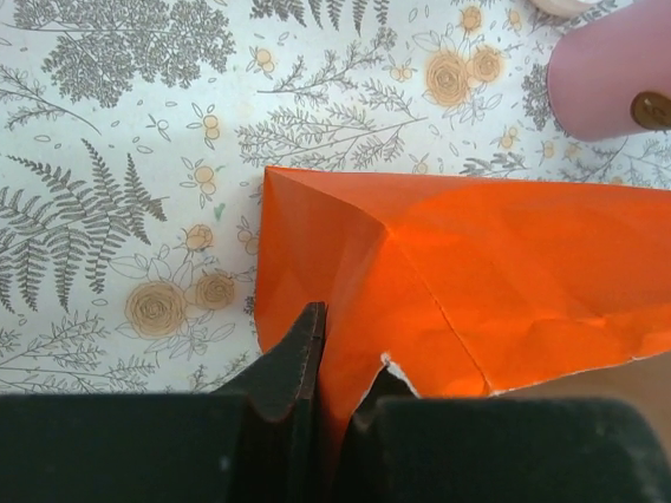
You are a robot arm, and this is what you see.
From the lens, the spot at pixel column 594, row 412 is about 3.2 cm away.
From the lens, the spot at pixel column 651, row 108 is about 35.0 cm away.
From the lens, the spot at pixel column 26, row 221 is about 28.5 cm away.
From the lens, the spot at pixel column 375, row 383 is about 8.4 cm away.
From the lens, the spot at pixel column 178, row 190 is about 31.6 cm away.
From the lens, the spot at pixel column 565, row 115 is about 41.5 cm away.
